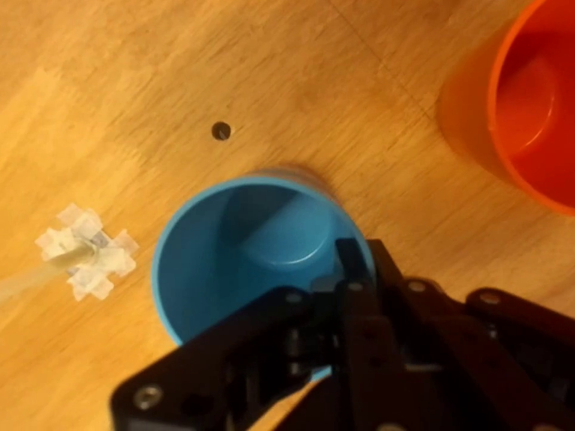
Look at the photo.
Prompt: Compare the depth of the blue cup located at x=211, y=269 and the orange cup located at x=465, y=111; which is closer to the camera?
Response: the orange cup

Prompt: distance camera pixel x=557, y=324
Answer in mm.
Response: approx. 110 millimeters

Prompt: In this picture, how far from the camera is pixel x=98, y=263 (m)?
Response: approx. 0.244 meters

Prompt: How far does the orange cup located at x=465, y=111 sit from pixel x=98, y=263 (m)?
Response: approx. 0.201 meters

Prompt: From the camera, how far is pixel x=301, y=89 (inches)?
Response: approx. 8.7 inches

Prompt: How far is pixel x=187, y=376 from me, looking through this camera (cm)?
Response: approx. 9.0 centimeters

